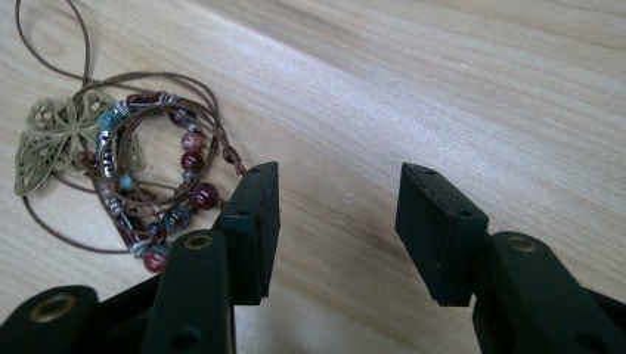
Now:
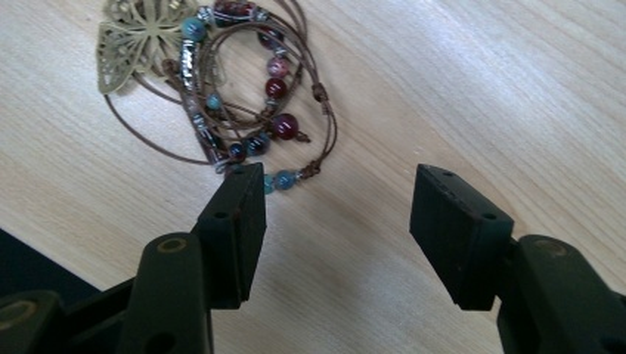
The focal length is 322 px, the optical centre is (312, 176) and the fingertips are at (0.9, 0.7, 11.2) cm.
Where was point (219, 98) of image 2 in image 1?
[132, 177]
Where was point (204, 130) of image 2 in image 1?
[119, 213]
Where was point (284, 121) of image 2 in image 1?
[201, 190]
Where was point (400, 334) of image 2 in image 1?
out of view
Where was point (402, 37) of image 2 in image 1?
[307, 98]
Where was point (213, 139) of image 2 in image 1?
[129, 220]
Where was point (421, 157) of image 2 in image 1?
[353, 203]
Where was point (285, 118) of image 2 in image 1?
[203, 187]
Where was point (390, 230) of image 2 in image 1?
[329, 287]
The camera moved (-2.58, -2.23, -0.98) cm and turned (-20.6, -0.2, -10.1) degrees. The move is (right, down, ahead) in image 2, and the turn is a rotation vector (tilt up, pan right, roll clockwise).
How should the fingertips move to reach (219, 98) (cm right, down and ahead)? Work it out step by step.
Same point in image 1: (132, 177)
Lens distortion: small
Without the rotation = (132, 177) rotated by (20.6, 0.2, 10.1) degrees = (132, 21)
Shift in x = 132 - 219 = -87 px
Pixels from centre = 132 - 312 = -180 px
Depth = (focal length * move right - pixels from centre * move ahead) / shift = (322 * (-2.58) - (-180) * (-0.98)) / (-87) = (-830.76 - 176.4) / (-87) = -1007.16 / (-87) = 11.6 cm
Right of the camera = (x - centre x) * depth / focal length = (219 - 312) * 11.6 / 322 = -3.4 cm
Down from the camera = (y - centre y) * depth / focal length = (98 - 176) * 11.6 / 322 = -2.8 cm
Offset = (right, down, depth) - fingertips = (-3.4, -2.8, 11.6) - (0.9, 0.7, 11.2) = (-4.3, -3.5, 0.4) cm
If I closed now, would that point be between the fingertips? no
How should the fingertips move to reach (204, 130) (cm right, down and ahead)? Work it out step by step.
Same point in image 1: (119, 213)
Lens distortion: small
Without the rotation = (119, 213) rotated by (20.6, 0.2, 10.1) degrees = (119, 60)
Shift in x = 119 - 204 = -85 px
Pixels from centre = 119 - 312 = -193 px
Depth = (focal length * move right - pixels from centre * move ahead) / shift = (322 * (-2.58) - (-193) * (-0.98)) / (-85) = (-830.76 - 189.14) / (-85) = -1019.9 / (-85) = 12.0 cm
Right of the camera = (x - centre x) * depth / focal length = (204 - 312) * 12.0 / 322 = -4.0 cm
Down from the camera = (y - centre y) * depth / focal length = (130 - 176) * 12.0 / 322 = -1.7 cm
Offset = (right, down, depth) - fingertips = (-4.0, -1.7, 12.0) - (0.9, 0.7, 11.2) = (-4.9, -2.4, 0.8) cm
If I closed now, would that point be between the fingertips? no
